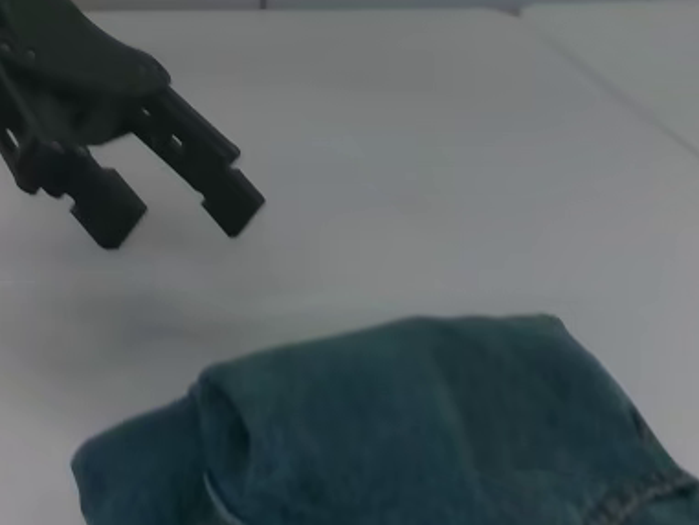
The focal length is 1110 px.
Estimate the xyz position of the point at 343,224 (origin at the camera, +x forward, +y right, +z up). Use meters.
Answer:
(0.572, -0.003, 0.019)

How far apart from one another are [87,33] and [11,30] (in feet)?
0.10

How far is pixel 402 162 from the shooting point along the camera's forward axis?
0.64 meters

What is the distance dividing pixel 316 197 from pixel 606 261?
15.4cm

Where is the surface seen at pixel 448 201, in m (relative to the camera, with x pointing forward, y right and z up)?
(0.606, 0.053, 0.033)

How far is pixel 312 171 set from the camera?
62.3 cm

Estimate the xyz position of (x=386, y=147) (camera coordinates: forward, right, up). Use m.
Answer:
(0.659, 0.021, 0.067)

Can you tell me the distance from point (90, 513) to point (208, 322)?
137 mm

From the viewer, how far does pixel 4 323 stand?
470 millimetres

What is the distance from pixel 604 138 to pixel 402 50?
18.0cm

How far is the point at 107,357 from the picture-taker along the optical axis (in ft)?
1.49

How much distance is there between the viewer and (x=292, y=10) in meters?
0.87

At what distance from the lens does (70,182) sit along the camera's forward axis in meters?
0.41

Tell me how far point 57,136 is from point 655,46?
1.886 ft

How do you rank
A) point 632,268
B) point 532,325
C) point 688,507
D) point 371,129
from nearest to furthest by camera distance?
point 688,507
point 532,325
point 632,268
point 371,129

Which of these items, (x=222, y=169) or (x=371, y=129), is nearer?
(x=222, y=169)

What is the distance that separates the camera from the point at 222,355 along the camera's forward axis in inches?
18.23

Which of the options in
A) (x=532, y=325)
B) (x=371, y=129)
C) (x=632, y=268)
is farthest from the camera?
(x=371, y=129)

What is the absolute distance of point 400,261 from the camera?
1.780 feet

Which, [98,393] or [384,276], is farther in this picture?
[384,276]

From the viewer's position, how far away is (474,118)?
71.0cm

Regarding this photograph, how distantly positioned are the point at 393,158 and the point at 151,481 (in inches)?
12.72

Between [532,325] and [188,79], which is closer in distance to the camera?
[532,325]
